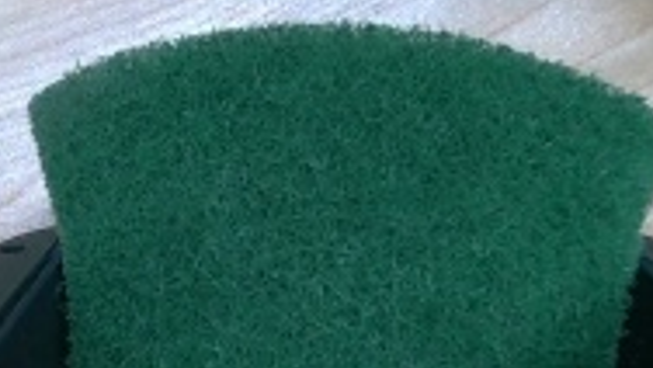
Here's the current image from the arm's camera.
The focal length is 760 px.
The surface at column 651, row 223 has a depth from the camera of 11.4 cm.
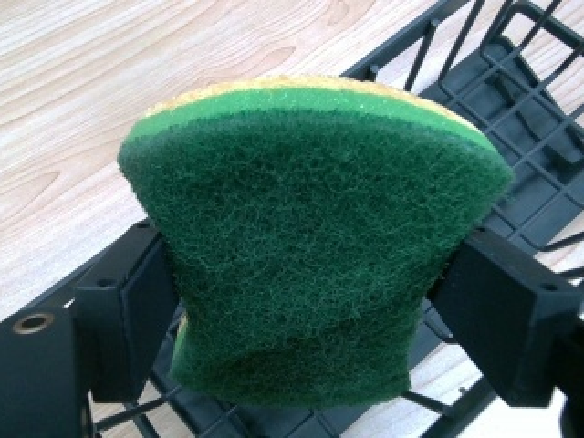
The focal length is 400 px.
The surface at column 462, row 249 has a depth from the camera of 8.5 cm.
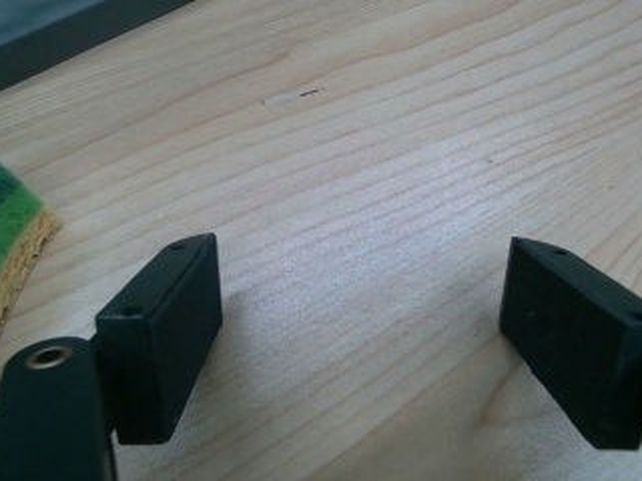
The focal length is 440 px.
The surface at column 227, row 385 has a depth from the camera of 9.8 cm.
